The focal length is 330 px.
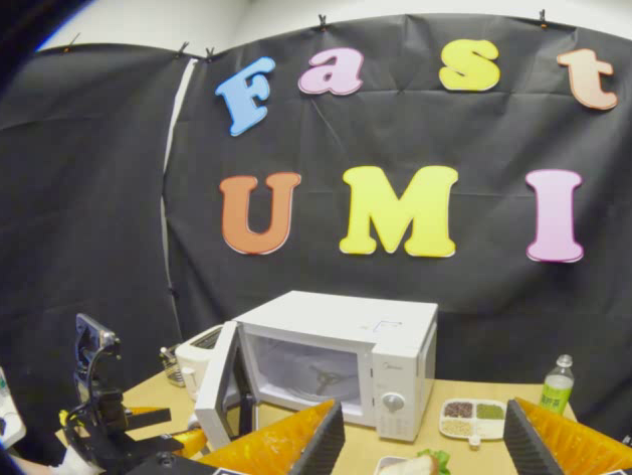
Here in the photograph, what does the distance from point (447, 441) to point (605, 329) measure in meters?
0.635

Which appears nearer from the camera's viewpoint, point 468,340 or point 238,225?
point 468,340

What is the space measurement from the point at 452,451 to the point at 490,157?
2.958 ft

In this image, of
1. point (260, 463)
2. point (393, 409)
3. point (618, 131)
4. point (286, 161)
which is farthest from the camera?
point (286, 161)

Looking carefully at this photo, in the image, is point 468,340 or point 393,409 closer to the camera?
point 393,409

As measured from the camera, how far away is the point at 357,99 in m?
1.016

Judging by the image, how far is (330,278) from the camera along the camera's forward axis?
3.492ft

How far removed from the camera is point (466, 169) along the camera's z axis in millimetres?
881

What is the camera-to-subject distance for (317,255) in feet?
3.537

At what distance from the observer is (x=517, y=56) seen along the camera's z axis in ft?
2.545

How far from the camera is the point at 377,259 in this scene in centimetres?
100.5

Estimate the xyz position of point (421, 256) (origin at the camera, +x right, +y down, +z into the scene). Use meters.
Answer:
(0.320, 0.062, 0.943)

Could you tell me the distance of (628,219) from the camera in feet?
1.977

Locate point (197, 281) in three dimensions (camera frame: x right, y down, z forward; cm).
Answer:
(-50.6, 18.3, 128.0)

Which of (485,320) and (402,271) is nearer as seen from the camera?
(485,320)

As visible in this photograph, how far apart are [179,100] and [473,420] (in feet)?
5.771

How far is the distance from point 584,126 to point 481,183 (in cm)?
41.3

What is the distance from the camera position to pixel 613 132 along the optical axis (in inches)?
24.28

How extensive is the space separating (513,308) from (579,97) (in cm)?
81.7

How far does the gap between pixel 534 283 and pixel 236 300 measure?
1047 millimetres

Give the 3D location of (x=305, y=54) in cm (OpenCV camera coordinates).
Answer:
(-10.6, -79.9, 107.2)

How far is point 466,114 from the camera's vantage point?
872 millimetres

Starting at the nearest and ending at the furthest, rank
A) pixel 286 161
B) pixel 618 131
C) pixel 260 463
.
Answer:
pixel 260 463, pixel 618 131, pixel 286 161
